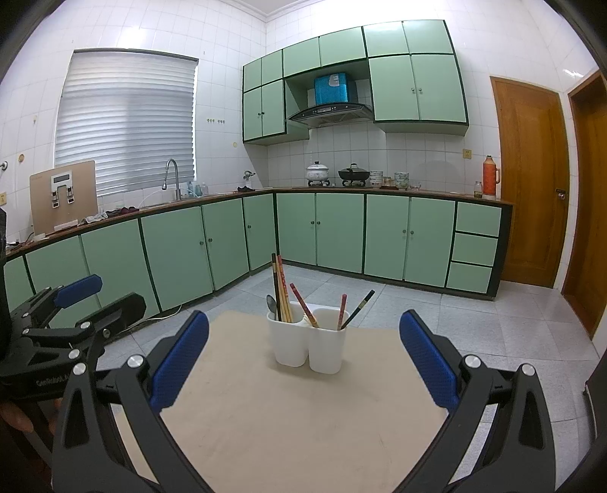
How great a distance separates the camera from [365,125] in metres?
2.084

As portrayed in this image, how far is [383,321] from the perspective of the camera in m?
1.388

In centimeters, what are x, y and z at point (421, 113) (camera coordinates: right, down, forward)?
(89.7, -104.1, 141.0)

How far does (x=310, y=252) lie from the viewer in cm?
224.1

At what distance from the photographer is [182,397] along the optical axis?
33.8 cm

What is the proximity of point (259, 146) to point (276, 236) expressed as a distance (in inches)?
47.72

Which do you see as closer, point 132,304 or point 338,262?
point 132,304

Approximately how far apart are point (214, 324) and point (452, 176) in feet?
7.160

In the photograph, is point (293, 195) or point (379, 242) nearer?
point (379, 242)

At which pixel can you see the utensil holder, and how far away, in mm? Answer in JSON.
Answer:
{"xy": [302, 343], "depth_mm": 422}

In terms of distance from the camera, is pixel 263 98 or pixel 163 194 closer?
pixel 163 194

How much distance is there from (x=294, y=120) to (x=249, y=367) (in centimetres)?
224.8

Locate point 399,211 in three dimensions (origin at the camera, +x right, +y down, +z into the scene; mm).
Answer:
(724, -282, 1664)

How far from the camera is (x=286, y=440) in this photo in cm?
27.5

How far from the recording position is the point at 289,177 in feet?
9.036

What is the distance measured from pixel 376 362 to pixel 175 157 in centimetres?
221.8

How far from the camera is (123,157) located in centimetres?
138.4

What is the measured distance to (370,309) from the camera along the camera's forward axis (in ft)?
5.023
